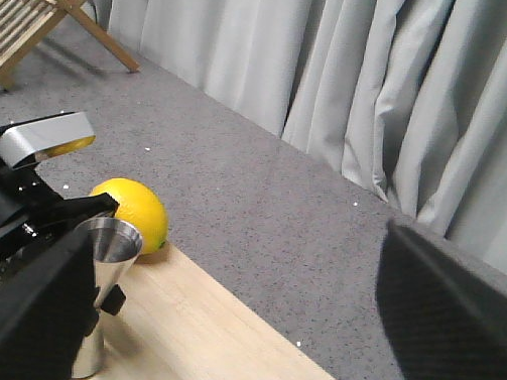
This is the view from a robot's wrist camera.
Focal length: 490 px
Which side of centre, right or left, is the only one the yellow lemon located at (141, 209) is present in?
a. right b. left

b

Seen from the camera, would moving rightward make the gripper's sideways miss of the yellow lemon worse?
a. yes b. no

a

